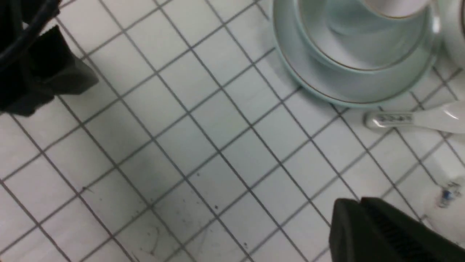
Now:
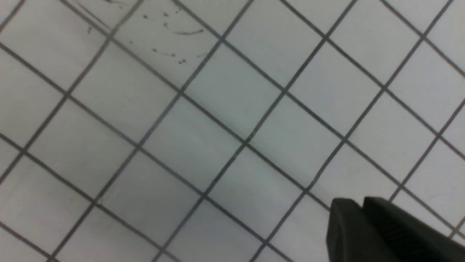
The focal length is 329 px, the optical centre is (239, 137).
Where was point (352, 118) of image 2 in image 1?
out of view
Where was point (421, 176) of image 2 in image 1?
out of view
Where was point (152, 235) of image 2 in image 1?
out of view
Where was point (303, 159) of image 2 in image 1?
out of view
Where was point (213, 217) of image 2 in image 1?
out of view
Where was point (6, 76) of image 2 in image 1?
out of view
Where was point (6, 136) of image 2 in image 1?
out of view
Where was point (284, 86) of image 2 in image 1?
out of view
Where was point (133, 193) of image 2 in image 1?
out of view
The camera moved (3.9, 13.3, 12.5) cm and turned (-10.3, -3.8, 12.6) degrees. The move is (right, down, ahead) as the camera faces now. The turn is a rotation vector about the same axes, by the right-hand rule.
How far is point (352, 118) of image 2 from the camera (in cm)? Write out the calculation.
In image 1: out of view, so can't triangulate
Depth ≈ 20.4 cm
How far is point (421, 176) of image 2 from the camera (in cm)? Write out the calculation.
In image 1: out of view, so can't triangulate
Depth ≈ 21.2 cm
